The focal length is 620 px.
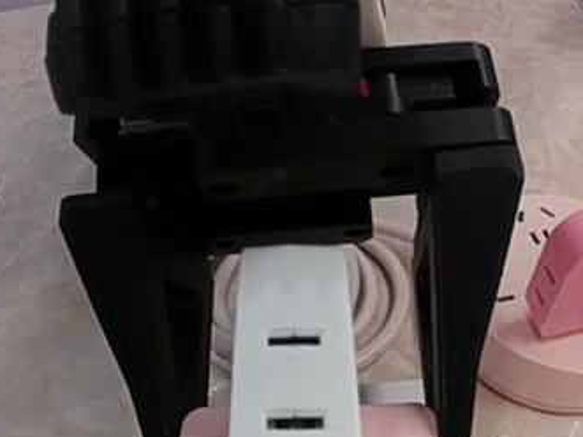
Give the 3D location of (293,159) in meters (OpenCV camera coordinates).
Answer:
(0.000, -0.012, 0.128)

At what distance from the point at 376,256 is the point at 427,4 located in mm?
313

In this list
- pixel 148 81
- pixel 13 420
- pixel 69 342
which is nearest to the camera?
pixel 148 81

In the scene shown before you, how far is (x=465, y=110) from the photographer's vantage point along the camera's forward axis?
0.13 metres

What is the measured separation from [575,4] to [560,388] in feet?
1.42

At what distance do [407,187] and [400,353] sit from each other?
136 mm

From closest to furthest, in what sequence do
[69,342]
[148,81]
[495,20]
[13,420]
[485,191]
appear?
1. [148,81]
2. [485,191]
3. [13,420]
4. [69,342]
5. [495,20]

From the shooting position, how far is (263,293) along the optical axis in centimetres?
9.0

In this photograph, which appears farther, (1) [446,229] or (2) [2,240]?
(2) [2,240]

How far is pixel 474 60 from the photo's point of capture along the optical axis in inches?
5.18

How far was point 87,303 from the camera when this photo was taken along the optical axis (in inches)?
11.17

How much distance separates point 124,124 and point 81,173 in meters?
0.24

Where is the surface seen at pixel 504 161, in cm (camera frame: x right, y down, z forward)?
(4.3, -1.2, 12.0)

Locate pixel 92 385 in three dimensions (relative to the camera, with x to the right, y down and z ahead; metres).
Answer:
(-0.084, 0.070, 0.248)

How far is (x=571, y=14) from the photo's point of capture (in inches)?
19.43

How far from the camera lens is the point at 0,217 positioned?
0.34 metres

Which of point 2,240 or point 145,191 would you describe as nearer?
point 145,191

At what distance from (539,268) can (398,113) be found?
10.2 centimetres

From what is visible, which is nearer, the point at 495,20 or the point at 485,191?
the point at 485,191

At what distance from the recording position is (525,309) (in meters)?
0.22

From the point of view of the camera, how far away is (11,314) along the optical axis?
0.922 feet

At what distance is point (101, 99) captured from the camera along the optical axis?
6.4 cm

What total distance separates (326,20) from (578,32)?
1.593ft
